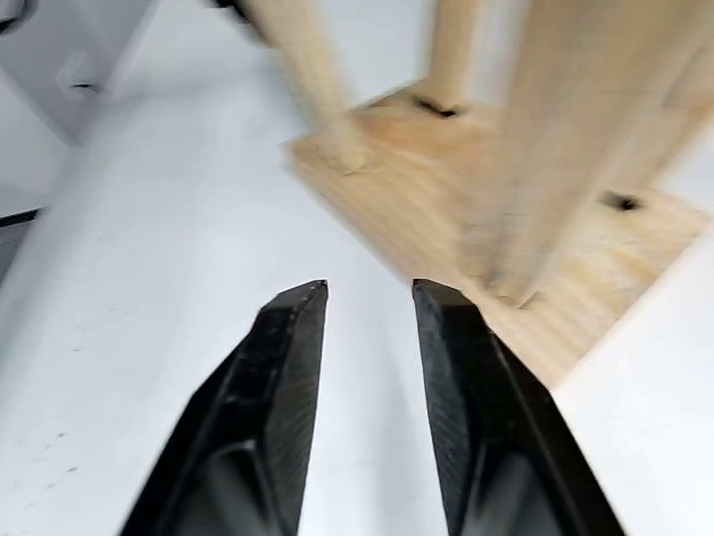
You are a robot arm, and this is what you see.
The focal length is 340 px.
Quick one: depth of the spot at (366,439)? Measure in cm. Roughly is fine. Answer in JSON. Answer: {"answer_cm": 15}
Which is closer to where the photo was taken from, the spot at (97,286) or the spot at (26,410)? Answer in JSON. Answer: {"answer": "spot at (26,410)"}
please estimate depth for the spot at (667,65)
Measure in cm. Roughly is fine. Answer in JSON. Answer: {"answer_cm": 8}
